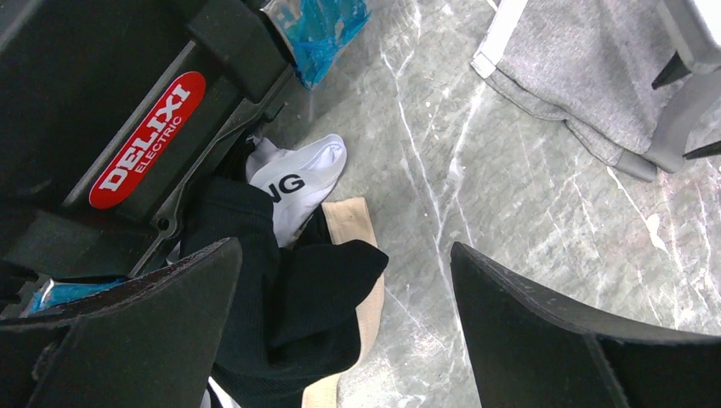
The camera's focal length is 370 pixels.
the grey cloth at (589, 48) separation from fingertips - 0.31 meters
